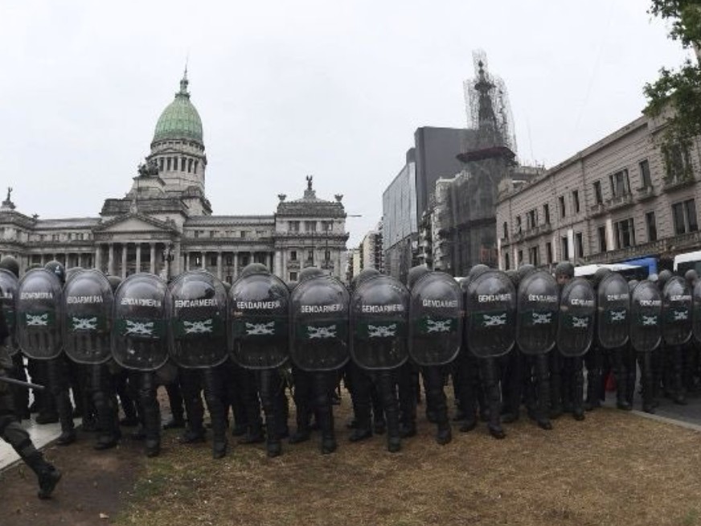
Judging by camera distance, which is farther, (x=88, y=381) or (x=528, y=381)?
(x=528, y=381)

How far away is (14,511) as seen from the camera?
14.3 ft

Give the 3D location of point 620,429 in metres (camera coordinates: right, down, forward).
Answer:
(3.26, 2.03, 7.26)

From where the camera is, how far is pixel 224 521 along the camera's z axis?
454cm

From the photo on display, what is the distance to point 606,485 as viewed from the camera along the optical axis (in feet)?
17.8

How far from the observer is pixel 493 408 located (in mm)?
6899

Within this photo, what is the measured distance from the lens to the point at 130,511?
15.1 feet

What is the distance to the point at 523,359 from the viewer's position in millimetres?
7678

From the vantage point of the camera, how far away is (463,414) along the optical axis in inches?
297

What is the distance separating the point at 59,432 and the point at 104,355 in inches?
57.6

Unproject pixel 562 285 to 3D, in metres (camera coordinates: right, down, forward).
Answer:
(2.78, 0.29, 7.78)

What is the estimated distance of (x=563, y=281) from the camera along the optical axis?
7.94 m

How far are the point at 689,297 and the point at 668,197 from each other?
91.0 feet

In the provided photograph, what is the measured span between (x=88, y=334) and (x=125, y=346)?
0.48 m

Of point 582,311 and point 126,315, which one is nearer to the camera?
point 126,315

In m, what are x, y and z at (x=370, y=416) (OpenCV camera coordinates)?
(0.24, 1.85, 6.95)

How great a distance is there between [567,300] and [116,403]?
18.7ft

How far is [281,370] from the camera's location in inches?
264

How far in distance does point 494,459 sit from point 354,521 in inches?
82.9

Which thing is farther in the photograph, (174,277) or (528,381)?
(528,381)

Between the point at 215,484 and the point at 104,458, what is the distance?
1.38 meters
